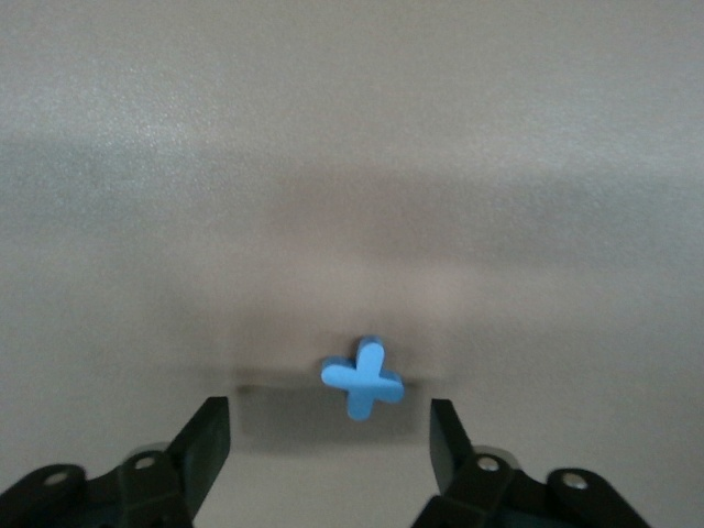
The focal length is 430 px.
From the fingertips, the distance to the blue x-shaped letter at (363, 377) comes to 1.2 in.
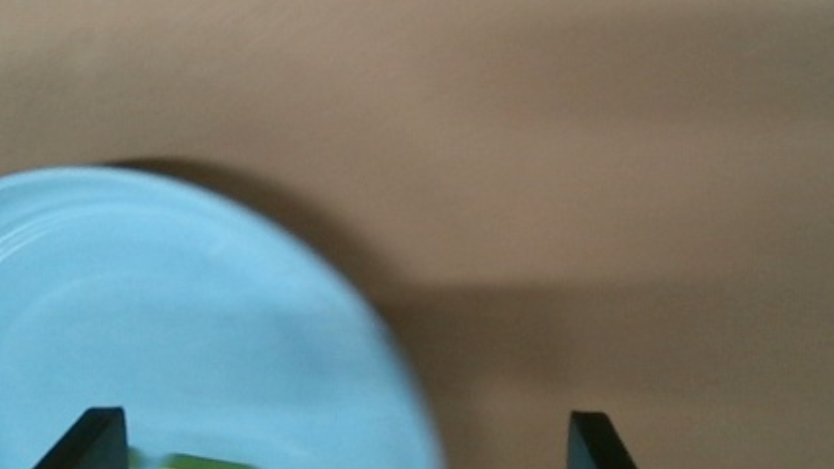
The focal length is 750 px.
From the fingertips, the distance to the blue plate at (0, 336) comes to 5.9 in.
